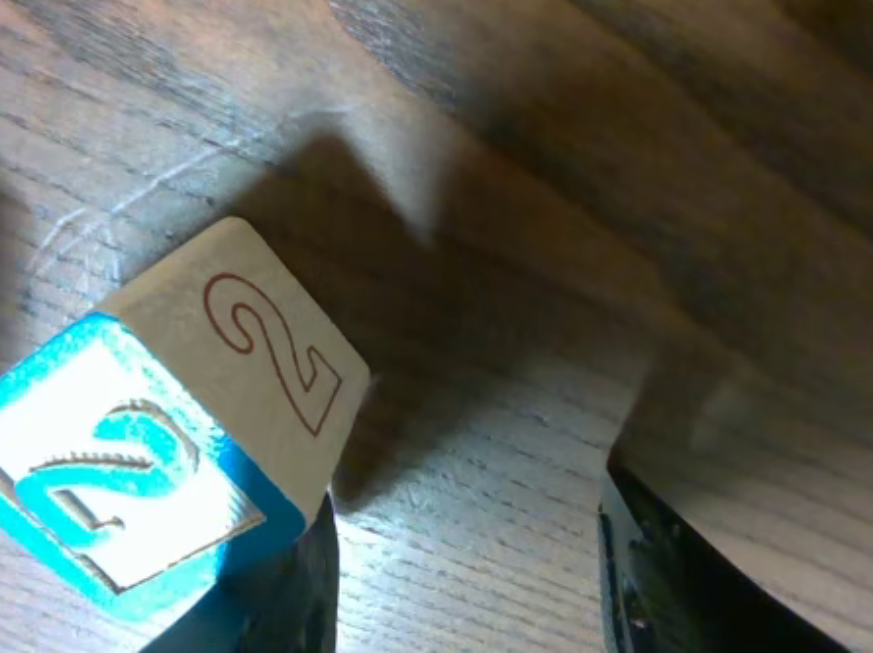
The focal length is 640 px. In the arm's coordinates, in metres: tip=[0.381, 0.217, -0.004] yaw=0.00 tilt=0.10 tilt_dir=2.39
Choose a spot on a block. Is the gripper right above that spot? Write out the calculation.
Block: at (144, 450)
Going straight down, the gripper lands at: (449, 509)
Error right in the image ≈ -0.028 m
Error up in the image ≈ 0.031 m
Image right, in the arm's axes = (cos(yaw), sin(yaw)) = (cos(0.00), sin(0.00)) = (1.000, 0.000)
Image up, in the arm's axes = (-sin(yaw), cos(yaw)) = (0.000, 1.000)
Move = error right × image right + error up × image up = -0.028 × (1.000, 0.000) + 0.031 × (0.000, 1.000) = (-0.028, 0.031) m
New position = tip + move = (0.381, 0.217) + (-0.028, 0.031) = (0.353, 0.248) m
Length of the move = √((-0.028)² + 0.031²) = 0.042 m
Lined up (within 0.02 m)? 0.042 ≥ 0.02, so no
